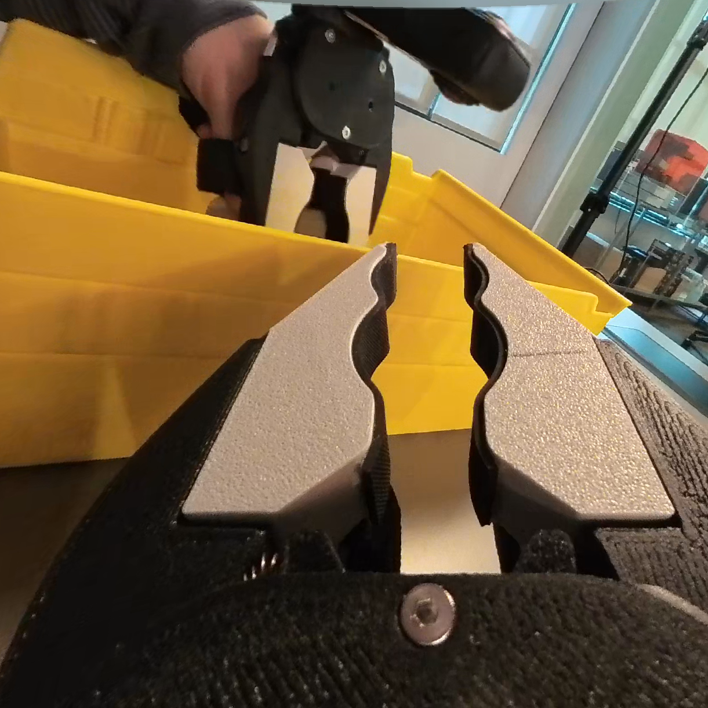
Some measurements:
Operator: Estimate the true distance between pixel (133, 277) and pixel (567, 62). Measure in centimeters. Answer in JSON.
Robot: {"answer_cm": 383.8}
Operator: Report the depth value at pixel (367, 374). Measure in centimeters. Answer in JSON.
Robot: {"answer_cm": 10.9}
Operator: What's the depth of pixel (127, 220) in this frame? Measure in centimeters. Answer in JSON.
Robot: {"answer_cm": 12.2}
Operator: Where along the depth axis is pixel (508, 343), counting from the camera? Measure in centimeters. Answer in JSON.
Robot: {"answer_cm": 9.0}
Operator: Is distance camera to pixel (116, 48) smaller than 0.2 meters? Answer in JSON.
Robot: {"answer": false}
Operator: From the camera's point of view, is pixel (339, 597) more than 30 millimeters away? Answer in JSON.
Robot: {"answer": true}
